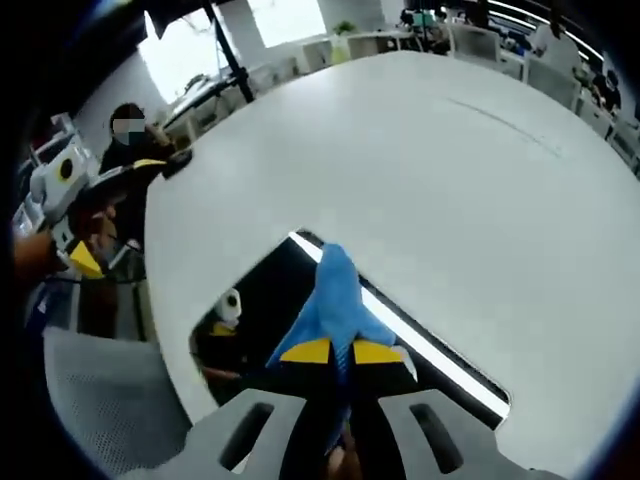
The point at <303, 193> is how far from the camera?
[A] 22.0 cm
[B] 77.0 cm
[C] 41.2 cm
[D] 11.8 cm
A
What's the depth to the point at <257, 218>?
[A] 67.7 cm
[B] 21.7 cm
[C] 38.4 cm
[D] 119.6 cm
B
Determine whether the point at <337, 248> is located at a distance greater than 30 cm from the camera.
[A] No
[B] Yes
A
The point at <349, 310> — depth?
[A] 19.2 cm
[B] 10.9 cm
B
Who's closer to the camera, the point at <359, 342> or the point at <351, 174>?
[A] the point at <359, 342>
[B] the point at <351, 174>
A
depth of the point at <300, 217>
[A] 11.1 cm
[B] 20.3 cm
B
